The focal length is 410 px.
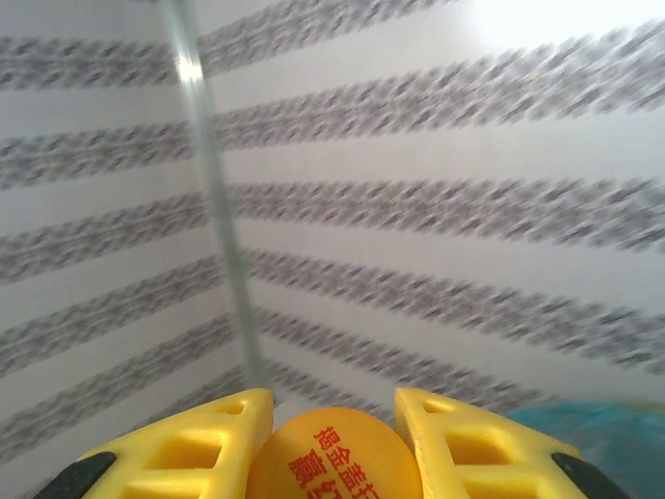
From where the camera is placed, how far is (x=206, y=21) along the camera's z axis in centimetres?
71.7

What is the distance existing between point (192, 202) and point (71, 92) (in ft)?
0.874

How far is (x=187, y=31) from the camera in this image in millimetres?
741

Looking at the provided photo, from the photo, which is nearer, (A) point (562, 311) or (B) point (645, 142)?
(B) point (645, 142)

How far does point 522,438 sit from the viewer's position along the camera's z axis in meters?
0.067

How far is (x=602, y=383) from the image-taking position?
1.521ft

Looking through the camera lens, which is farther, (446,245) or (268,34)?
(268,34)

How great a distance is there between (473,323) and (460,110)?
277 millimetres

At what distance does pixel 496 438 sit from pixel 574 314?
1.525ft

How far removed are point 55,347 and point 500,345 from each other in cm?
68.4

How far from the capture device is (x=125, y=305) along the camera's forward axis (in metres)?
0.735

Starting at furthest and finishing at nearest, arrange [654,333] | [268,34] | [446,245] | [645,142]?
[268,34], [446,245], [654,333], [645,142]

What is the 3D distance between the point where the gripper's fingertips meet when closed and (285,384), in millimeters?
877

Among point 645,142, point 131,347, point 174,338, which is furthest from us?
point 174,338

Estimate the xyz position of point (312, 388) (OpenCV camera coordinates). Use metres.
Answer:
(-0.043, 0.283, 0.861)

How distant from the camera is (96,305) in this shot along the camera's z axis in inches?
27.49

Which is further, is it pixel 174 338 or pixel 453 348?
pixel 174 338

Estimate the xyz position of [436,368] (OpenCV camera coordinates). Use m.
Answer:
(0.158, 0.174, 0.621)

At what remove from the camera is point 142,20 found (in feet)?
2.297

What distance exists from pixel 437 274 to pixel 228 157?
47.3 cm

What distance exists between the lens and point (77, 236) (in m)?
0.664

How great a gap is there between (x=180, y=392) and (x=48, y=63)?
626 millimetres

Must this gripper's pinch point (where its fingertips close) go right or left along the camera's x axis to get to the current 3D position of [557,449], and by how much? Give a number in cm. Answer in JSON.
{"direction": "right", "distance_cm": 3.5}

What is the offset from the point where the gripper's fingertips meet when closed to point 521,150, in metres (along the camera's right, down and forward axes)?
(0.206, -0.149, 0.353)

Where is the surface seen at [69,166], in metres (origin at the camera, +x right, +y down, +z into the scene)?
(-0.420, -0.138, 0.644)

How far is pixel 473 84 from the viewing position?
1.503 ft

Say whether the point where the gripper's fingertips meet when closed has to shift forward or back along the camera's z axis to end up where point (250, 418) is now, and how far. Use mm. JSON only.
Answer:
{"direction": "back", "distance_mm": 18}
